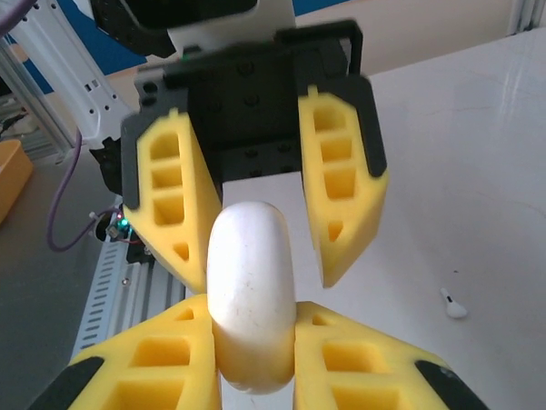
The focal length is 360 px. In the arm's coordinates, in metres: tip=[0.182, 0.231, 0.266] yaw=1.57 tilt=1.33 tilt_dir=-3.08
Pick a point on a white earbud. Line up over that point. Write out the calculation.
White earbud: pixel (456, 310)
Spot straight below the gripper: (258, 319)
Gap right in the picture ~ 0.131 m
Gap up in the picture ~ 0.129 m
Picture right, in the arm's axes = (cos(yaw), sin(yaw)) = (cos(1.57), sin(1.57)) = (0.001, 1.000)
Picture up, in the arm's axes = (-sin(yaw), cos(yaw)) = (-1.000, 0.001)
Move = gap right * picture right + gap up * picture up = 0.131 * (0.001, 1.000) + 0.129 * (-1.000, 0.001) = (-0.129, 0.131) m
New position = tip + move = (0.182, 0.231) + (-0.129, 0.131) = (0.053, 0.362) m
Length of the move = sqrt((-0.129)**2 + 0.131**2) = 0.184 m
Lined up before moving (within 0.02 m)? 0.184 >= 0.02, so no
